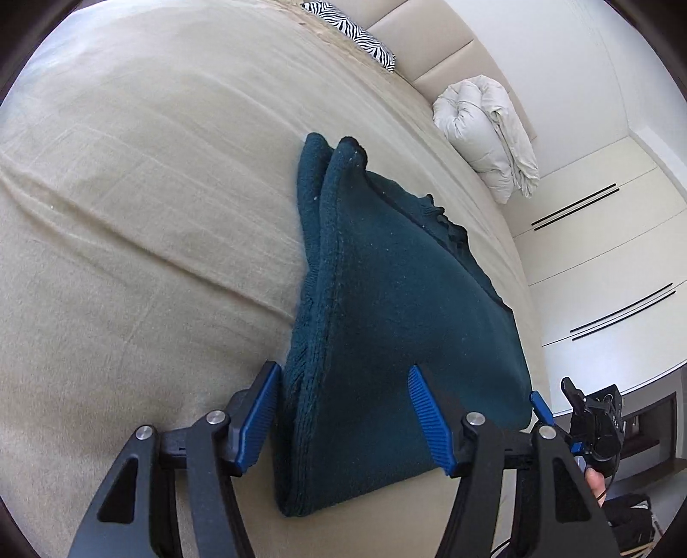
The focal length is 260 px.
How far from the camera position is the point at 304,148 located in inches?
7.13

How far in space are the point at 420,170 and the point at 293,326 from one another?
392mm

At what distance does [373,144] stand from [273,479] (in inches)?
13.95

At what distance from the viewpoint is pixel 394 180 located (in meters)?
0.296

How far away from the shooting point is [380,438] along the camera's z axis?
0.142m

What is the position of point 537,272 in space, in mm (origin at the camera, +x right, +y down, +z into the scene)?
(1554, -193, 1691)

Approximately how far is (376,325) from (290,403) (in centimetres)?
7.2

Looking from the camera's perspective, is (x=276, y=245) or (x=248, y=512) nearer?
(x=248, y=512)

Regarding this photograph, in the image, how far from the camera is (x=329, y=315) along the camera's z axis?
0.436ft

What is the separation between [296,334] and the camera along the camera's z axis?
12.6 cm

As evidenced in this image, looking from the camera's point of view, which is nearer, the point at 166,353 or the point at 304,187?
the point at 166,353

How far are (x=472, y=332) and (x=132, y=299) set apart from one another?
26.9 cm

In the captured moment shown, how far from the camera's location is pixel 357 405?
13.6cm

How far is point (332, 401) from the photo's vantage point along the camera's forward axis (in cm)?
12.2

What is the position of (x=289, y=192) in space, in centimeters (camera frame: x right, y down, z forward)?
(-3.6, -6.8, 16.0)

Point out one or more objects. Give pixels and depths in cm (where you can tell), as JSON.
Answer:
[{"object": "rolled white duvet", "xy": [490, 137], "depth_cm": 96.6}, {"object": "beige bed", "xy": [128, 214], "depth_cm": 8.2}, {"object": "dark teal knit sweater", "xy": [386, 309], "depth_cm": 16.9}, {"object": "zebra-striped pillow", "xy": [356, 30]}]

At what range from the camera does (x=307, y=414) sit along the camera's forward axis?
0.358ft

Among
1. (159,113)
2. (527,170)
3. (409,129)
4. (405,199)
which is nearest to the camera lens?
(159,113)
